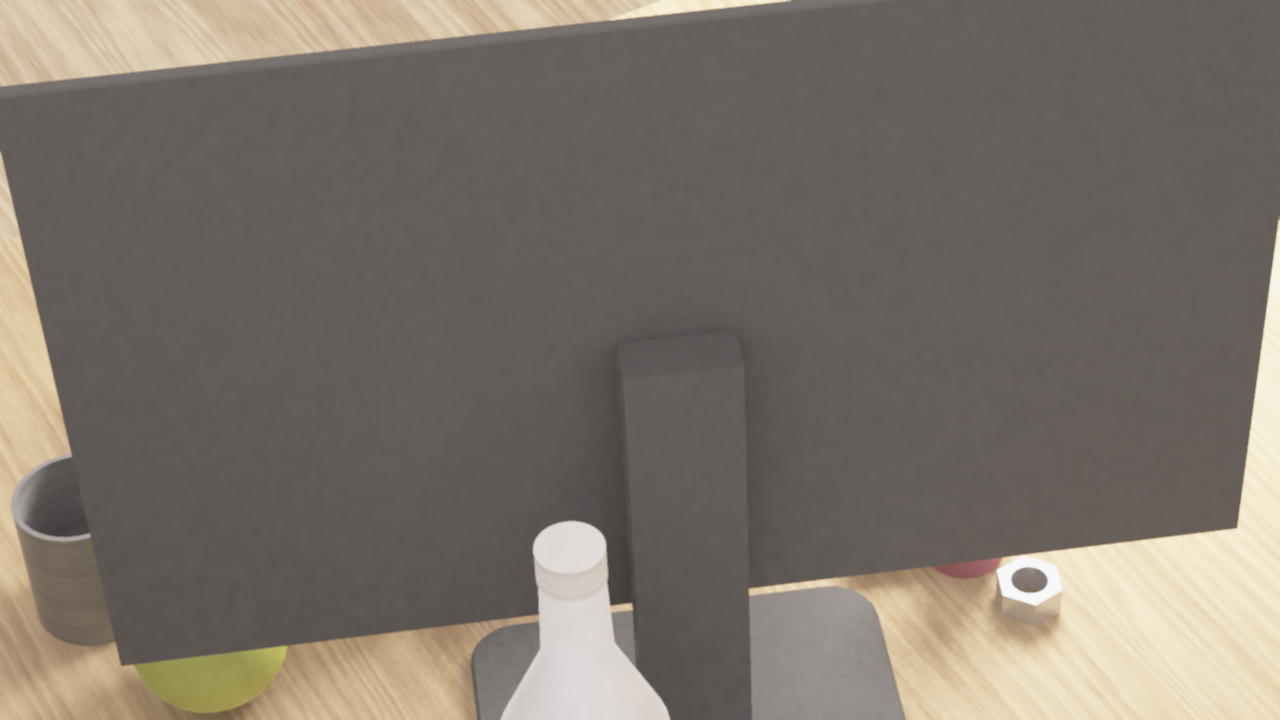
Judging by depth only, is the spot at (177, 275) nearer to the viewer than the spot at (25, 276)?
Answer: yes
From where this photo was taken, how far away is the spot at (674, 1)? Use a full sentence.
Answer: From the look of it, the spot at (674, 1) is 2.02 m from the camera.
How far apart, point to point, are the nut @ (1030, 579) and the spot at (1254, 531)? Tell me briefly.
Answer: Straight-line distance, the nut @ (1030, 579) to the spot at (1254, 531): 0.13 m.
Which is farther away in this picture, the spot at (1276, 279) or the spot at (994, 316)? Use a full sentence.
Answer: Of the pair the spot at (1276, 279) and the spot at (994, 316), the one farther out is the spot at (1276, 279).
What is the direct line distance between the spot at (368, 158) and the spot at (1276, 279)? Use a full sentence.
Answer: The spot at (368, 158) and the spot at (1276, 279) sit about 0.73 m from each other.
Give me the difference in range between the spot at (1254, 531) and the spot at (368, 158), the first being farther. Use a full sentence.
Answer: The spot at (1254, 531) sits deeper in the scene than the spot at (368, 158), by 0.37 m.
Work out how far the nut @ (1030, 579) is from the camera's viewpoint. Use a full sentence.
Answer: The estimated depth of the nut @ (1030, 579) from the camera is 1.59 m.
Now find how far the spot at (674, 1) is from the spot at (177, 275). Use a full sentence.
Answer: The straight-line distance between the spot at (177, 275) and the spot at (674, 1) is 0.80 m.
